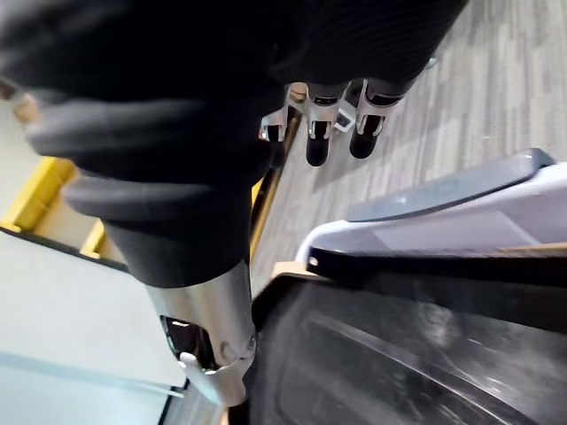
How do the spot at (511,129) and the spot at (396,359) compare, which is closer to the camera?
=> spot at (396,359)
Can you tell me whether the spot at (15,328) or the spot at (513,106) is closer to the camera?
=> spot at (513,106)
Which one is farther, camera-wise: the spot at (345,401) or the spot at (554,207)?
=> spot at (345,401)
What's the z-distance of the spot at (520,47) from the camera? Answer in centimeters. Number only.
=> 82.5
